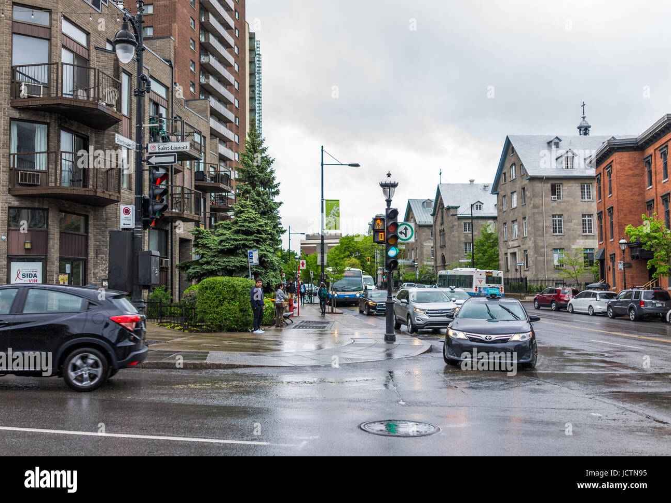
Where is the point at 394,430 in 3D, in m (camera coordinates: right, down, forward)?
(0.65, 1.99, 6.36)

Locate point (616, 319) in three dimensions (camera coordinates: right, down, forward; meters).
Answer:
(15.24, 3.67, 30.99)

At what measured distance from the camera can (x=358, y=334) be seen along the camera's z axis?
1948 cm

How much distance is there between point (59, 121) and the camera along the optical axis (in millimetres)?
21755

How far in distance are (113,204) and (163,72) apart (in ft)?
33.9

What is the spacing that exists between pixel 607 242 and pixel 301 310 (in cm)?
2507

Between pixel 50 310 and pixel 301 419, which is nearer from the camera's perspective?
pixel 301 419

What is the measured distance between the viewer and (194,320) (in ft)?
63.2

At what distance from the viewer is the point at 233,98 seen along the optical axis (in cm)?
5851

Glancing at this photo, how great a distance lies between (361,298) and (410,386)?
2535 cm

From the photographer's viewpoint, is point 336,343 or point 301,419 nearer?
point 301,419

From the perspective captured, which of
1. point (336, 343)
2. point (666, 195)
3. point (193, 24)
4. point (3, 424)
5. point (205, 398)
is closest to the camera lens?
point (3, 424)

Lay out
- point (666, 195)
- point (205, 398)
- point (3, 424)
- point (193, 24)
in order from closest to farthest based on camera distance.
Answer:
point (3, 424) → point (205, 398) → point (666, 195) → point (193, 24)

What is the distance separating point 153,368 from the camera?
11.5 m

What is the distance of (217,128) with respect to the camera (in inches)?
2086

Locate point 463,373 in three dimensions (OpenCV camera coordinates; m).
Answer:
(2.50, 2.38, 11.15)

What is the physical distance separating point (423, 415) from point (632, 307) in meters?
25.8

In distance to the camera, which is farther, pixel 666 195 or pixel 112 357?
pixel 666 195

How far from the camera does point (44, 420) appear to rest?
269 inches

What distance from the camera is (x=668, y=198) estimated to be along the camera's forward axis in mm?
35491

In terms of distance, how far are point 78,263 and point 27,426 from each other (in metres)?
17.8

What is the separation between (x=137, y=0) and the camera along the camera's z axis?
46.4 feet

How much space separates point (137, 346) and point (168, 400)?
1.49 metres
